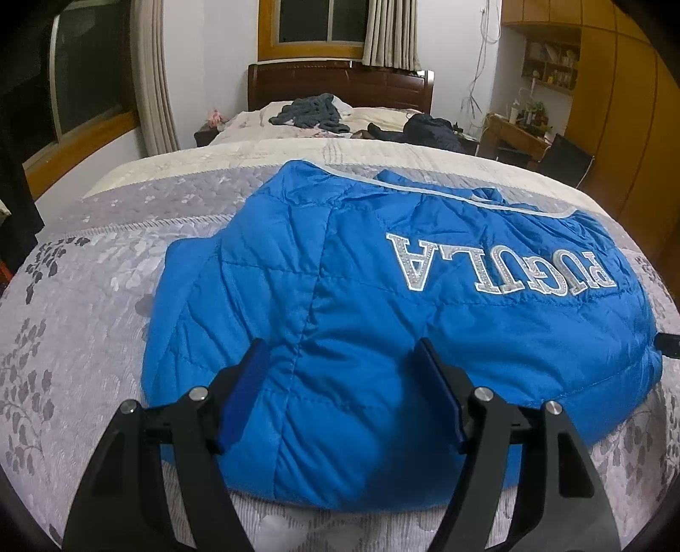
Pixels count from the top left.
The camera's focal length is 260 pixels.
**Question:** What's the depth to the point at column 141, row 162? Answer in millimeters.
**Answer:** ~453 mm.

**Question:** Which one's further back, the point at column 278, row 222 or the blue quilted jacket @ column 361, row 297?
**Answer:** The point at column 278, row 222.

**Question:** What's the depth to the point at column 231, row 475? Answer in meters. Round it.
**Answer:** ~0.08 m.

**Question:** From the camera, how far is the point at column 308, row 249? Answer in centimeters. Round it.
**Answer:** ~15 cm.

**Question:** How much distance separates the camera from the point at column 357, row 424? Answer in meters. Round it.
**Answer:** ~0.09 m.

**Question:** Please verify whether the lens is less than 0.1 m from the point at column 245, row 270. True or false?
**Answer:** False.

